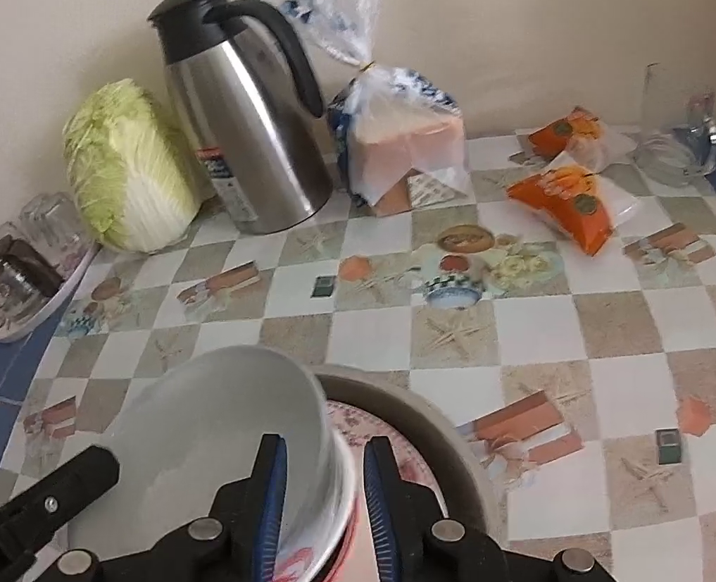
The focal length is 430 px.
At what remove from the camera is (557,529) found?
8.32 inches

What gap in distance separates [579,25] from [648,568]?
520 millimetres

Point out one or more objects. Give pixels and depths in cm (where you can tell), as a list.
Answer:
- basin [457,444]: 20.6 cm
- glass jug [682,133]

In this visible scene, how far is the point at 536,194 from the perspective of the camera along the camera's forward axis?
1.192 feet

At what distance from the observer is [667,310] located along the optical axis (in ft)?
0.935

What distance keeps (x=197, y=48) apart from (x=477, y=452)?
1.326 ft

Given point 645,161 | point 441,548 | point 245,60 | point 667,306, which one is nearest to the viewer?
point 441,548

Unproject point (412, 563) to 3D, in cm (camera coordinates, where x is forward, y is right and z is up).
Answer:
(7.0, 1.2, -5.1)

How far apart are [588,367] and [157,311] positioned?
413mm

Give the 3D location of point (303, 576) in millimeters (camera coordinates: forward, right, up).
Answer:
(122, -17, -95)

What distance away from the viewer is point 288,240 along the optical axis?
452 millimetres

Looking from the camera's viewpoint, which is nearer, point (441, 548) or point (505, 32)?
point (441, 548)

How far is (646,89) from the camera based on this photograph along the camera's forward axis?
0.353m

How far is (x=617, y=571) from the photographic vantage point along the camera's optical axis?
0.181m

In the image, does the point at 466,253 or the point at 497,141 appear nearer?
the point at 466,253

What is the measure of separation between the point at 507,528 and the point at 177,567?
22.3 centimetres

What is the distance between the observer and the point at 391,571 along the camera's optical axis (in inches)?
2.75

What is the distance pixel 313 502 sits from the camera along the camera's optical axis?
12.4cm
